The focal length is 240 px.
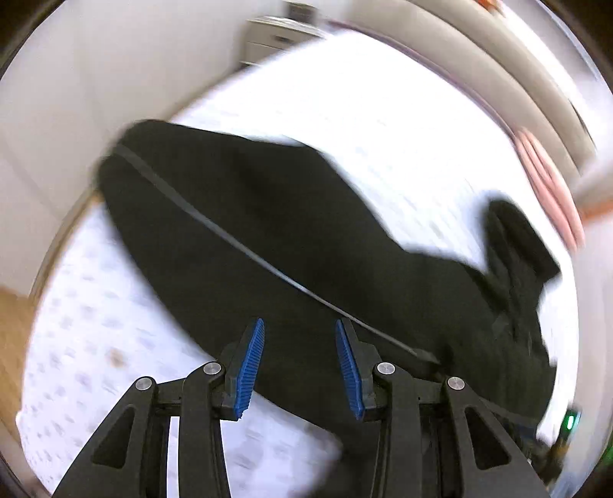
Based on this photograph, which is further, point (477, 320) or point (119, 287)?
point (477, 320)

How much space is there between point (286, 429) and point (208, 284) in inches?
6.10

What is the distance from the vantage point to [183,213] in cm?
21.7

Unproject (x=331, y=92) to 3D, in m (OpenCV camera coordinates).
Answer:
(0.061, -0.355, 0.405)

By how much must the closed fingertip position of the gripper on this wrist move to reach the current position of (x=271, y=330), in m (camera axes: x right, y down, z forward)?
(-0.027, 0.025, 0.070)

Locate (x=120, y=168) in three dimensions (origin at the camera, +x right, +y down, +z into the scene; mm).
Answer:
(-229, -118, 218)

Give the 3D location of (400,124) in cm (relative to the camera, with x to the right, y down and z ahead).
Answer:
(21.6, -30.3, 42.8)

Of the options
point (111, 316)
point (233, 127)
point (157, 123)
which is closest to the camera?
point (111, 316)

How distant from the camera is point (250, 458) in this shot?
0.539ft

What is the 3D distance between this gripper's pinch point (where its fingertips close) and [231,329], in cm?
9.5

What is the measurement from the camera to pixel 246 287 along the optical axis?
0.210 meters

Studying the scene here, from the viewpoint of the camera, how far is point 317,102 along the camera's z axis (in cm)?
37.3

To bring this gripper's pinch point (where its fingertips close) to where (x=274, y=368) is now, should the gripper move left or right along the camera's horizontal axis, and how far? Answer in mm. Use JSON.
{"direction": "left", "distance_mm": 24}

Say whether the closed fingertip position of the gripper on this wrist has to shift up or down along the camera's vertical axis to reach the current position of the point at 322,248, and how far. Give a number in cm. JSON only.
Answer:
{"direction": "up", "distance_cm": 4.8}

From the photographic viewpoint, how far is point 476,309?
0.273 metres

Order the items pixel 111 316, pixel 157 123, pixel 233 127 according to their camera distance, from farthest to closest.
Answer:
1. pixel 233 127
2. pixel 157 123
3. pixel 111 316

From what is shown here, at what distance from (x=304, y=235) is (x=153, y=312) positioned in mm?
166

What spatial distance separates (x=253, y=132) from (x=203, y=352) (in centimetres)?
29.2

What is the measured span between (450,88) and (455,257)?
1129 mm

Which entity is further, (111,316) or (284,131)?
(284,131)

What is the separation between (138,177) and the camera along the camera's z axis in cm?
21.9

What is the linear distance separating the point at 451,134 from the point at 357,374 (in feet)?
2.362

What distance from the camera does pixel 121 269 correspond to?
0.198m

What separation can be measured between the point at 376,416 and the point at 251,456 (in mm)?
180

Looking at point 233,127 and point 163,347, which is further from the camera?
point 233,127

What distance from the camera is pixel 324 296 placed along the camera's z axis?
8.60 inches

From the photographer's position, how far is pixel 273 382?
0.188m
